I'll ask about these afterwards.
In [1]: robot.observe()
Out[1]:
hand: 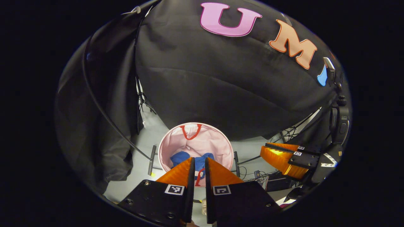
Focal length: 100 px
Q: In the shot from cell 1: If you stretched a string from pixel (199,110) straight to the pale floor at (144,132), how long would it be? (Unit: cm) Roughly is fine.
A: 73 centimetres
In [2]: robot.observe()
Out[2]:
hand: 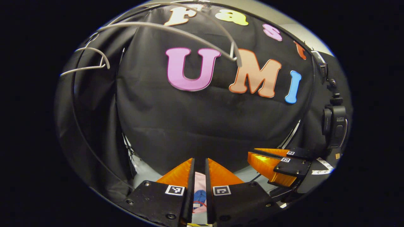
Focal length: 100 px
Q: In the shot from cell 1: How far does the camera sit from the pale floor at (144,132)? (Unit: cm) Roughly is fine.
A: 96 centimetres
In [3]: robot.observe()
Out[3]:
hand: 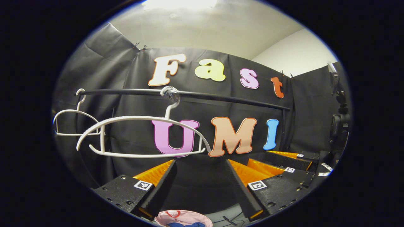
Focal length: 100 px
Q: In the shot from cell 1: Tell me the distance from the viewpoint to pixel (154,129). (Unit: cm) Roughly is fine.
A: 101 centimetres
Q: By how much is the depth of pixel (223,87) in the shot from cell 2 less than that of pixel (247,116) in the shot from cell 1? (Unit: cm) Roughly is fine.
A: 11 centimetres
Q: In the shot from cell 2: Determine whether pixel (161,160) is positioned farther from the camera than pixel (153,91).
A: yep
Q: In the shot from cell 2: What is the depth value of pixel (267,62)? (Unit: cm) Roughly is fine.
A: 40 centimetres
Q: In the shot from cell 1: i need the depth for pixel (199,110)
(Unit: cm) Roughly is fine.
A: 67 centimetres
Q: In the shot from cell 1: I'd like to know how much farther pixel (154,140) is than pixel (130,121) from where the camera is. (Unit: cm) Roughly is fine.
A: 29 centimetres
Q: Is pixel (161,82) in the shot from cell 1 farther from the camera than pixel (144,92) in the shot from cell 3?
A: yep
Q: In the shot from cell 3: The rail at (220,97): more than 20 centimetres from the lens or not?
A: yep
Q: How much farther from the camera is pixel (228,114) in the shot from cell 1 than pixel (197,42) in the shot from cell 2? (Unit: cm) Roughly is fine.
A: 25 centimetres
